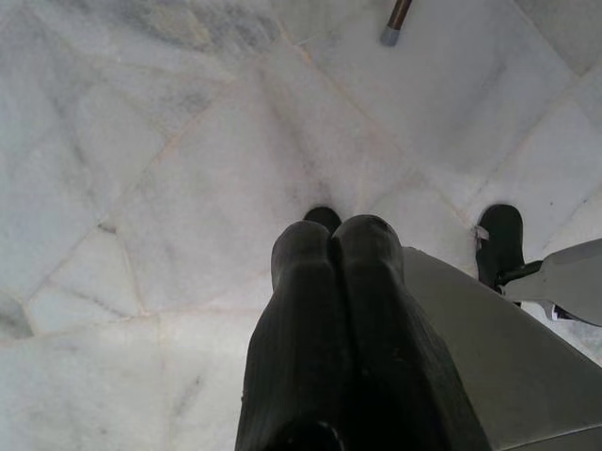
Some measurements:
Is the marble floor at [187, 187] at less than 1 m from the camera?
Yes

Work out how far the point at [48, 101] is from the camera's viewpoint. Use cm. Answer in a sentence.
From the lens, the point at [48, 101] is about 58.4 cm away.

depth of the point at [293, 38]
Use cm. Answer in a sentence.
The estimated depth of the point at [293, 38] from the camera is 57.0 cm.

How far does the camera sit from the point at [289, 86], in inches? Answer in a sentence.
From the viewpoint of this photo, the point at [289, 86] is 22.7 in away.

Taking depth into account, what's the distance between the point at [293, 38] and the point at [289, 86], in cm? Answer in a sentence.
In the real scene, the point at [293, 38] and the point at [289, 86] are separated by 7.2 cm, point to point.

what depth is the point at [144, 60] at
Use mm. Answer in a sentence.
From where the picture was taken, the point at [144, 60] is about 575 mm away.

